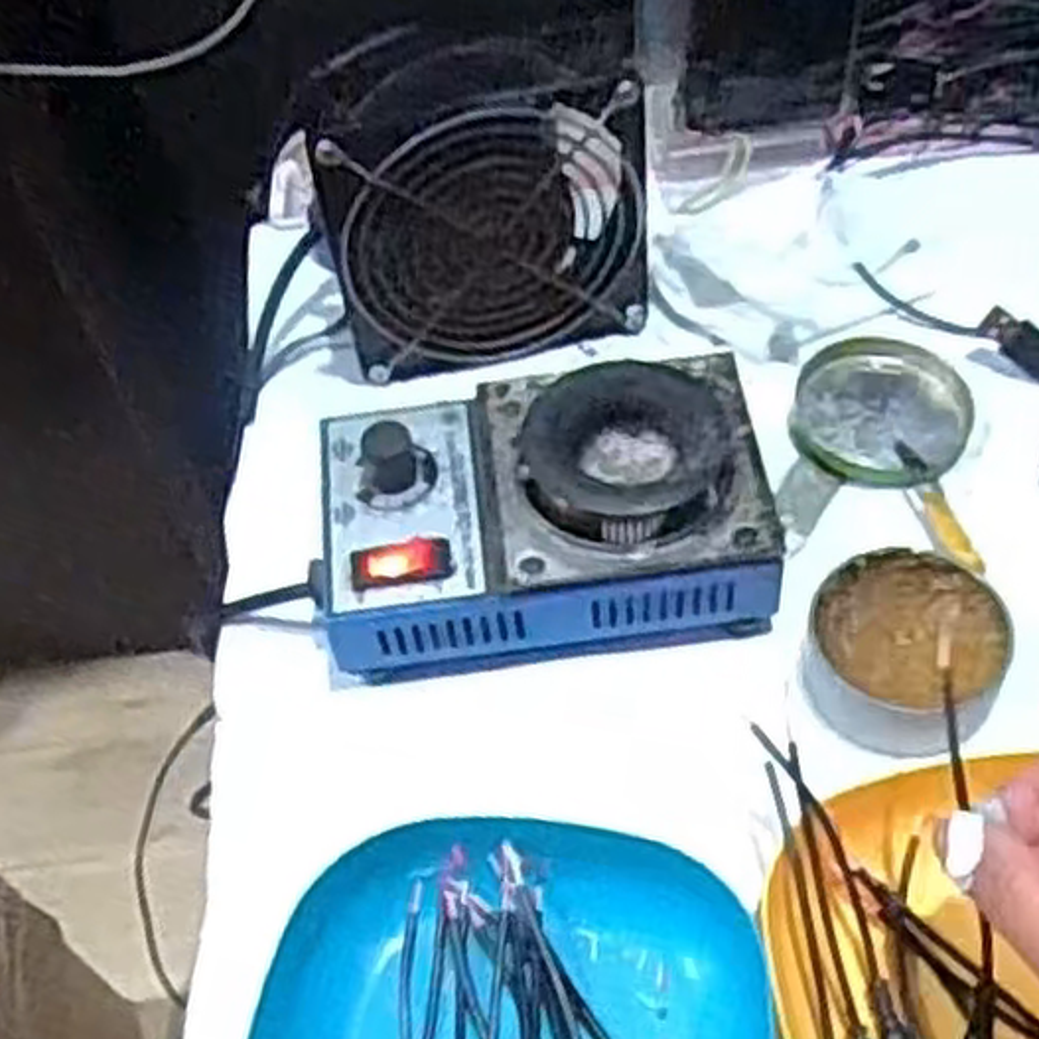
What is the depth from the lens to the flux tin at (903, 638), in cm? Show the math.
Edge pixels: (801, 652), (1014, 652)
True span across the view ≈ 7.0 cm
Span in pixels = 1014 - 801 = 213 px
Focal length ≈ 1390 px
Depth = focal length × true span / span in pixels = 1390 × 7.0 / 213 = 45.7 cm
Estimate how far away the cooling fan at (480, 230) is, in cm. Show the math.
Edge pixels: (330, 260), (645, 191)
True span across the view ≈ 12.3 cm
Span in pixels = √((645 - 330)² + (260 - 191)²) = 322 px
Depth = focal length × true span / span in pixels = 1390 × 12.3 / 322 = 53.1 cm
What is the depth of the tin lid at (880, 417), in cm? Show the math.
Edge pixels: (788, 413), (975, 412)
True span across the view ≈ 7.1 cm
Span in pixels = √((975 - 788)² + (413 - 412)²) = 187 px
Depth = focal length × true span / span in pixels = 1390 × 7.1 / 187 = 52.8 cm
